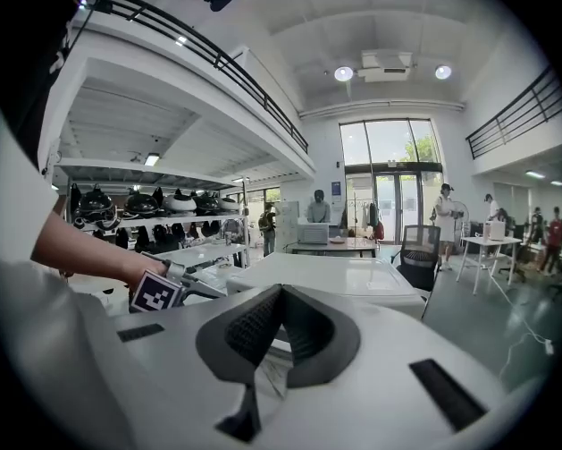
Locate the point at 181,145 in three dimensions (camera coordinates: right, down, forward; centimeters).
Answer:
(-202.6, -160.5, 215.1)

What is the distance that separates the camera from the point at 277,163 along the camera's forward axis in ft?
13.00

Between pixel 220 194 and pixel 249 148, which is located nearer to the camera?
pixel 220 194

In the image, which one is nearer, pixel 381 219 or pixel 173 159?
pixel 173 159

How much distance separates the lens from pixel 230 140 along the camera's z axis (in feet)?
7.97

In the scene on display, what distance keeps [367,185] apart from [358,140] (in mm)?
1707

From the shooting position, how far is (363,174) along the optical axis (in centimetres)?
407.7

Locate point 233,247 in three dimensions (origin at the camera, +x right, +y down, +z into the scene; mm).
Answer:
(-640, 304, 1768)

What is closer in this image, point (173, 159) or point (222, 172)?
point (173, 159)

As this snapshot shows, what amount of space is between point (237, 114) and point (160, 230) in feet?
5.91

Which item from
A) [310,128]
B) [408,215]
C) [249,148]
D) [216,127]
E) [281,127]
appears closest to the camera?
[216,127]

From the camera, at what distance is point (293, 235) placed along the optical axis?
494.3cm

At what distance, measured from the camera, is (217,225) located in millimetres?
2111

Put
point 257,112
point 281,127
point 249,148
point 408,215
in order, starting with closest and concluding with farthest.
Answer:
point 257,112, point 281,127, point 249,148, point 408,215

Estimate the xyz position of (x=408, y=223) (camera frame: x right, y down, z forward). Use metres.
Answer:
(4.324, -0.034, 3.566)

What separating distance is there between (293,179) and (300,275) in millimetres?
5148

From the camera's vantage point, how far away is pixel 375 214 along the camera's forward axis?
11.984ft

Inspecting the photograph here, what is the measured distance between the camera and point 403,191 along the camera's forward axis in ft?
11.69

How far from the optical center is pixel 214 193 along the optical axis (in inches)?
82.19

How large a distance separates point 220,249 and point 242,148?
2408 mm

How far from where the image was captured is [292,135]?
3612 mm

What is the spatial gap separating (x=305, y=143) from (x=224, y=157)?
296.1cm

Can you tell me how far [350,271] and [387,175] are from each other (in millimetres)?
5190
